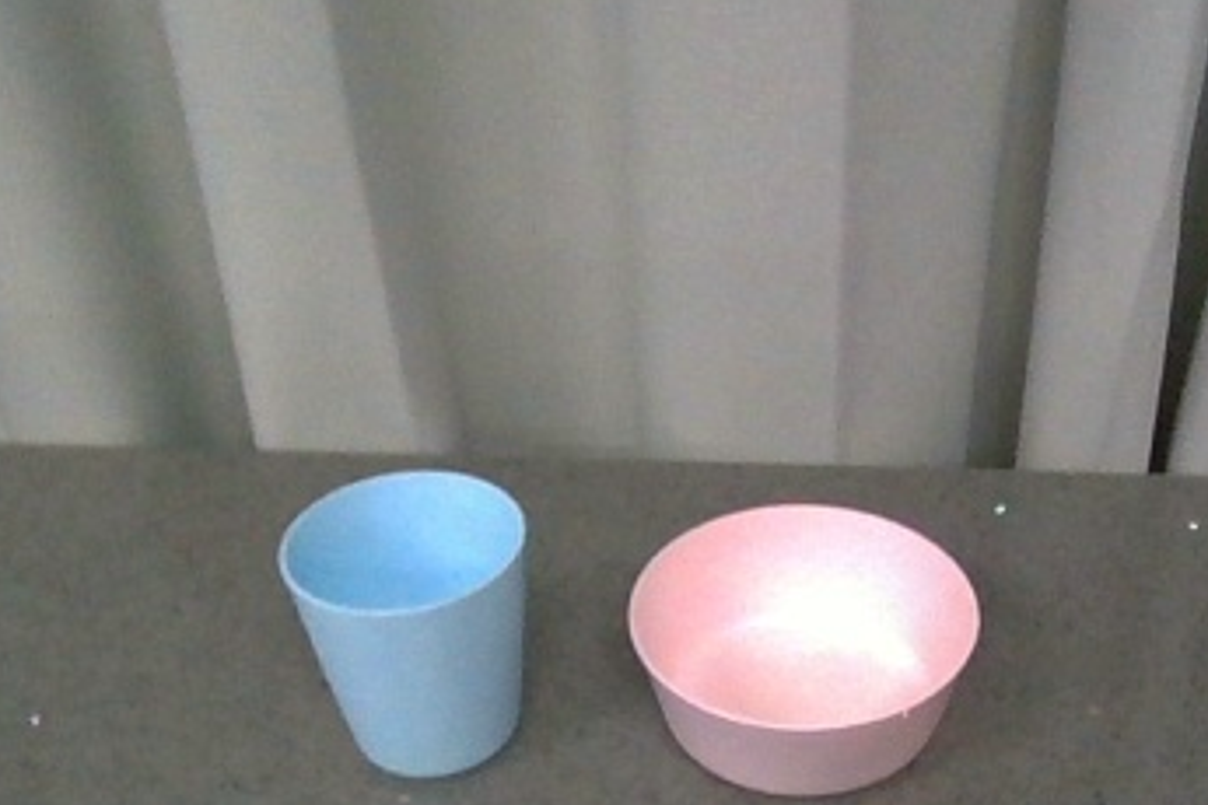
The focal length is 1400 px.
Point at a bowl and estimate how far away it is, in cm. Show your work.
Location: (807, 631)
Edge pixels: (635, 651), (971, 651)
Span in the image = 971 − 635 = 336 px
True span ≈ 11.4 cm
Distance = focal length × true span ÷ span in the image = 1400 × 11.4 ÷ 336 = 47.5 cm
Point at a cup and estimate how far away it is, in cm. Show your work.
Location: (400, 568)
Edge pixels: (402, 474), (402, 775)
Span in the image = 775 − 474 = 301 px
True span ≈ 10.1 cm
Distance = focal length × true span ÷ span in the image = 1400 × 10.1 ÷ 301 = 47.0 cm
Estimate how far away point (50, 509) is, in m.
0.591
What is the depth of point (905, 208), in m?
0.570
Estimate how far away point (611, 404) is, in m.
0.646
